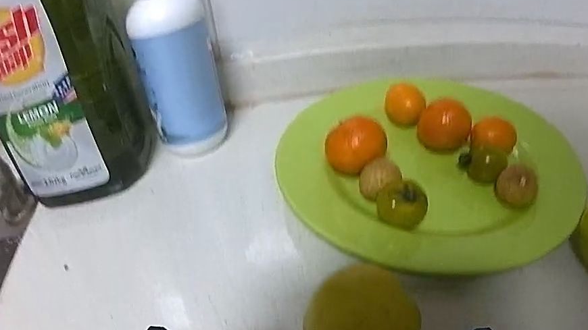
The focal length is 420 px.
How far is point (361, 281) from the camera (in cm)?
16.9
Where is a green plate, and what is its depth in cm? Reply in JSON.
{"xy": [468, 233], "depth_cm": 23.6}
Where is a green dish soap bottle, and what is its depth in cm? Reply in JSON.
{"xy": [51, 66], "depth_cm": 21.7}
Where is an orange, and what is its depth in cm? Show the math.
Pixel: (355, 142)
Opposite edges: (328, 163), (381, 125)
Span in pixels = √((381 - 328)² + (163 - 125)²) = 65 px
True span ≈ 4.3 cm
Depth = focal length × true span / span in pixels = 420 × 4.3 / 65 = 27.8 cm
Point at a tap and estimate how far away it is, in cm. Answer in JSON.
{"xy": [3, 191], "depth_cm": 29.7}
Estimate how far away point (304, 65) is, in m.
0.369
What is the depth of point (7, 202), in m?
0.302
